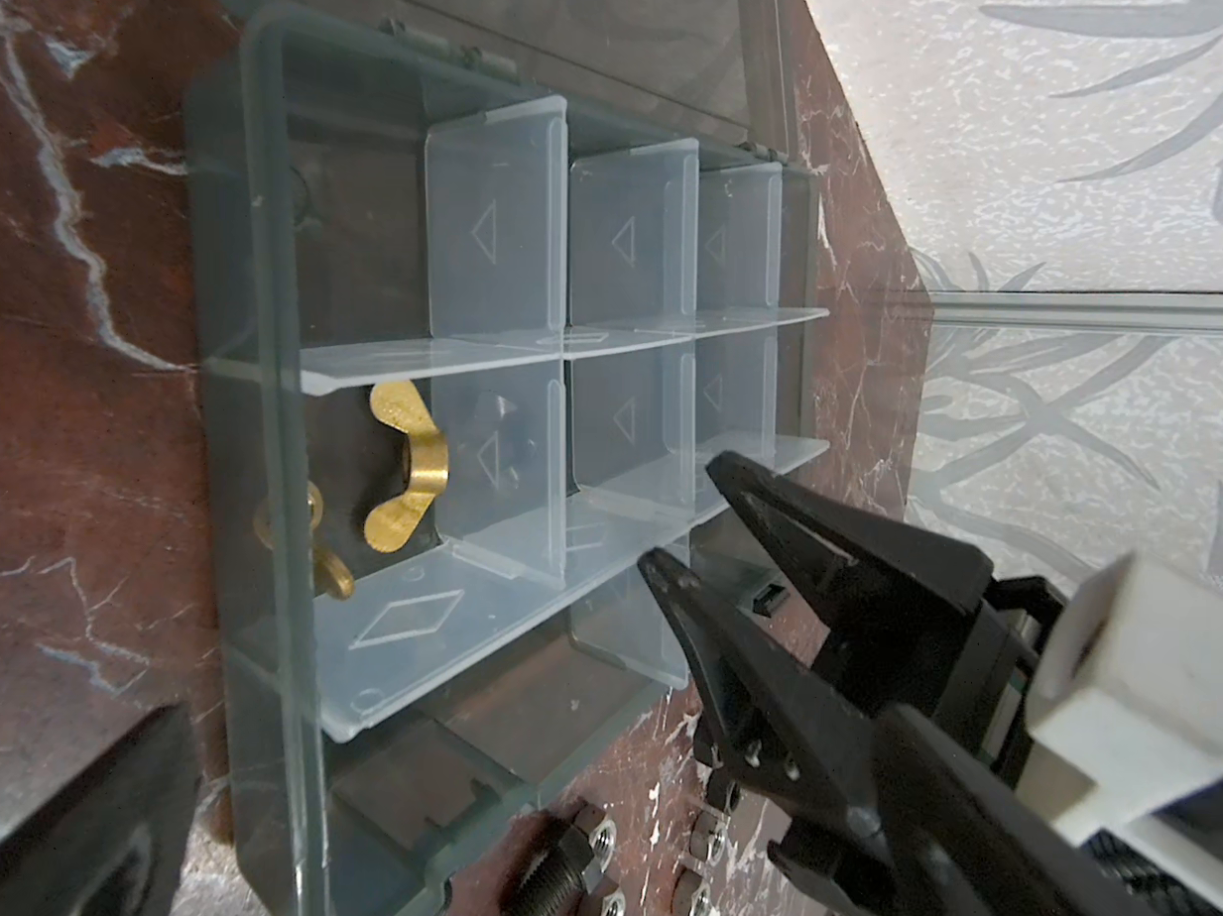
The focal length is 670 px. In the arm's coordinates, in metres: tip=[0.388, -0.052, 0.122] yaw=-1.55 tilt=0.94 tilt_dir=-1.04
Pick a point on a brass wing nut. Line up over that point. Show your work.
Brass wing nut: pixel (402, 412)
Spot straight below the gripper: (288, 622)
Gap right in the image ≈ 0.058 m
Gap up in the image ≈ 0.032 m
Image right, in the arm's axes = (cos(yaw), sin(yaw)) = (cos(-1.55), sin(-1.55)) = (0.021, -1.000)
Image up, in the arm's axes = (-sin(yaw), cos(yaw)) = (1.000, 0.021)
Move = gap right · image right + gap up · image up = 0.058 · (0.021, -1.000) + 0.032 · (1.000, 0.021) = (0.033, -0.057) m
New position = tip + move = (0.388, -0.052) + (0.033, -0.057) = (0.421, -0.109) m
Length of the move = √(0.033² + (-0.057)²) = 0.066 m
Lined up to begin with (within 0.02 m)? 0.066 ≥ 0.02, so no
